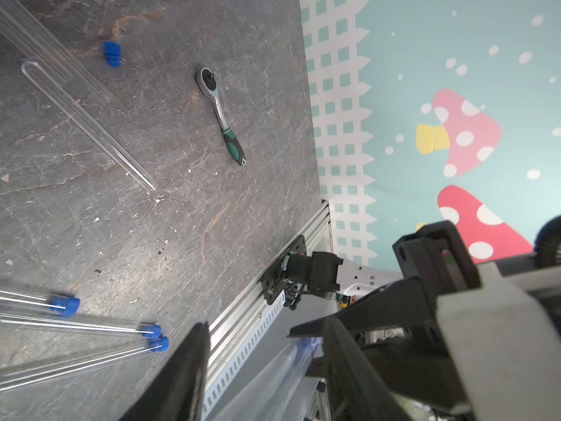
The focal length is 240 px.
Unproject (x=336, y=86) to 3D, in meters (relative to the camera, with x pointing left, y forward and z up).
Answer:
(-0.157, 0.675, 0.331)

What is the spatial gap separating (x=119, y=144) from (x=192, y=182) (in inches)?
4.22

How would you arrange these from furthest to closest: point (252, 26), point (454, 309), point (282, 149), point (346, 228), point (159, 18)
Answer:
1. point (346, 228)
2. point (282, 149)
3. point (252, 26)
4. point (159, 18)
5. point (454, 309)

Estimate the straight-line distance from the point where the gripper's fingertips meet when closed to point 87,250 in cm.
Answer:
23.7

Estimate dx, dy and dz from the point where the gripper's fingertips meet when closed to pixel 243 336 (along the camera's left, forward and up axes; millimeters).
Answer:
(66, 362, -180)

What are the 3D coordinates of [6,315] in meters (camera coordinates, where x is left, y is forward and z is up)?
(0.232, 0.183, -0.083)

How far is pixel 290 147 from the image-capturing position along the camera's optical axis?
0.587 m

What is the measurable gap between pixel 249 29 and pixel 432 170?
54.4cm

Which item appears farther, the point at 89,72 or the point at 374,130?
the point at 374,130

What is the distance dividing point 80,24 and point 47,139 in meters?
0.115

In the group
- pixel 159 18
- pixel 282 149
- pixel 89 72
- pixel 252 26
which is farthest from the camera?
pixel 282 149

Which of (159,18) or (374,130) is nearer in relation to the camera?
(159,18)

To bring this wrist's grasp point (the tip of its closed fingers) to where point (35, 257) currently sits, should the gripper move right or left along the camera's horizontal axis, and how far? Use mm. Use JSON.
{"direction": "left", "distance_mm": 215}

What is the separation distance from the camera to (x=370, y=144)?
690mm

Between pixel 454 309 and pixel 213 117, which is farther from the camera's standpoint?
pixel 213 117

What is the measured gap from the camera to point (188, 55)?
32.6 cm

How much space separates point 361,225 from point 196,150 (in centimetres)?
60.7

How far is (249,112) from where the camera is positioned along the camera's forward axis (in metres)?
0.449

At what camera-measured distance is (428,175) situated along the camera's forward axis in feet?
2.132

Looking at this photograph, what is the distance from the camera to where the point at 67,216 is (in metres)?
0.216

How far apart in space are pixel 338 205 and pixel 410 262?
662 millimetres

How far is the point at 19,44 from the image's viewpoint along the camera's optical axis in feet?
0.593

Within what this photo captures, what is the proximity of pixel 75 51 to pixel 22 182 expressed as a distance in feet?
0.427

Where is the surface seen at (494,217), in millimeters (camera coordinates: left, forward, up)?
(-519, 614, -16)

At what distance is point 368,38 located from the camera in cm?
60.3

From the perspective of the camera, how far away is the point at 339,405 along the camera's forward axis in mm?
83

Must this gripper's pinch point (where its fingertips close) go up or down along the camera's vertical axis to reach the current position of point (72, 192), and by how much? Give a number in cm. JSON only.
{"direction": "up", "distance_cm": 6.5}
